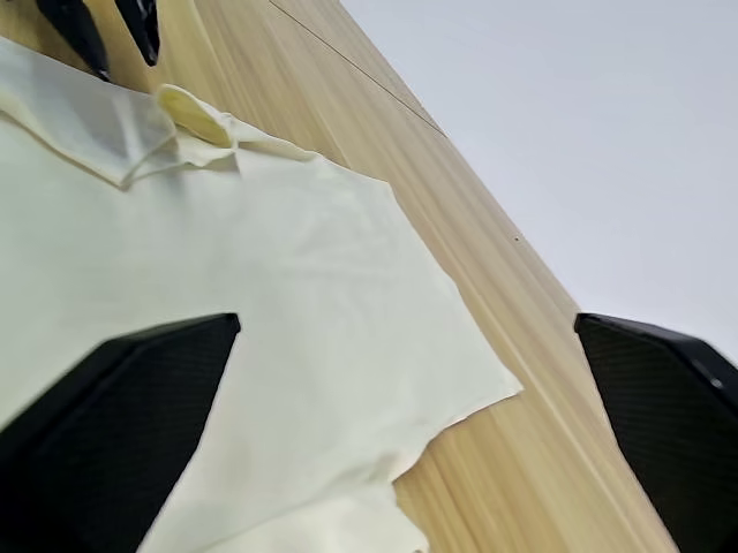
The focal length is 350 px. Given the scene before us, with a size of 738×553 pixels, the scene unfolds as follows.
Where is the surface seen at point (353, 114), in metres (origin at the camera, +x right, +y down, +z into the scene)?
(-0.032, -0.252, 0.485)

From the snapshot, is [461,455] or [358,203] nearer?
[461,455]

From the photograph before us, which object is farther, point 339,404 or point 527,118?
point 527,118

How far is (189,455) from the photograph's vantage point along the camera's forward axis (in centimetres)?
7.7

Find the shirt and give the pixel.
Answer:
[286, 294]

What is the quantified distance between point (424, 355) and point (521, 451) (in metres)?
0.11

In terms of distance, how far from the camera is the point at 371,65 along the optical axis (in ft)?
2.20

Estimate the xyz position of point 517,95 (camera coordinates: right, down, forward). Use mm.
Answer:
(253, -364, 634)

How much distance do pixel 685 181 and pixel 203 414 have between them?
0.68m

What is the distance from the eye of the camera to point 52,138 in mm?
183

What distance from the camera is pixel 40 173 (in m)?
0.17

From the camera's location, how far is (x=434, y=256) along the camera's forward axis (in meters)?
0.41

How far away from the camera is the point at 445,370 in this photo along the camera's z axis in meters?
0.29

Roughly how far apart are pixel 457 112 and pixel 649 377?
741 mm

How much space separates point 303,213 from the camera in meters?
0.29

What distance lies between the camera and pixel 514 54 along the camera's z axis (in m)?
0.63

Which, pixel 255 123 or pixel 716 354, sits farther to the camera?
pixel 255 123

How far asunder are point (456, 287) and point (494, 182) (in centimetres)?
36.9
